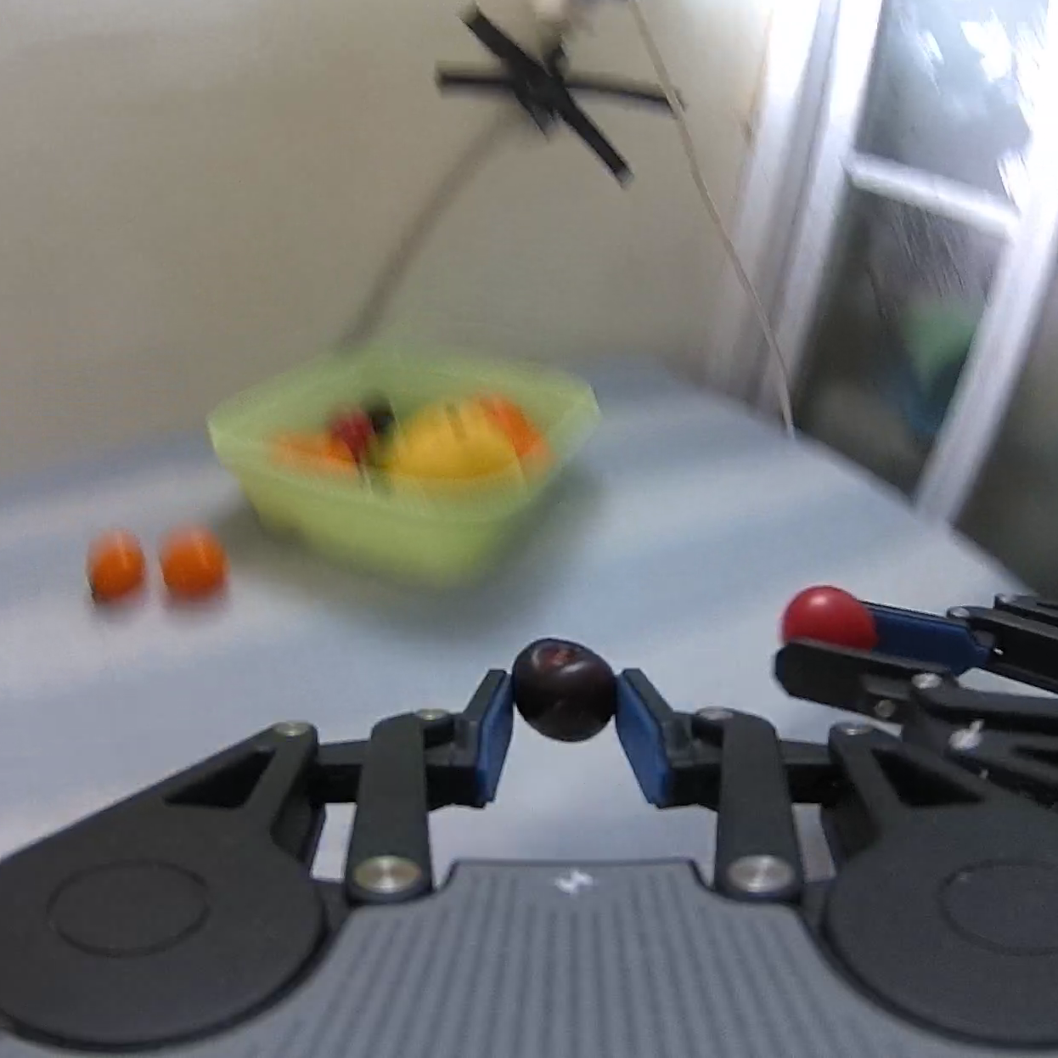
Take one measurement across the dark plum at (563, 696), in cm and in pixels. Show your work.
True size ≈ 2.4 cm
Edge pixels: (562, 741), (565, 640)
Size in the image = sqrt((565 - 562)^2 + (741 - 640)^2) = 101 px
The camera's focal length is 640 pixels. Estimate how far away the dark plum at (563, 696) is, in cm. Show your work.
Distance = focal length * true size / size in the image = 640 * 2.4 / 101 = 15.2 cm
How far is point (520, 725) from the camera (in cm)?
21.8
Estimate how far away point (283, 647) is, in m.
0.228
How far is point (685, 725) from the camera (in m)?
0.110
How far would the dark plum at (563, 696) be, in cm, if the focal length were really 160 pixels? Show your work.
Distance = focal length * true size / size in the image = 160 * 2.4 / 101 = 3.8 cm
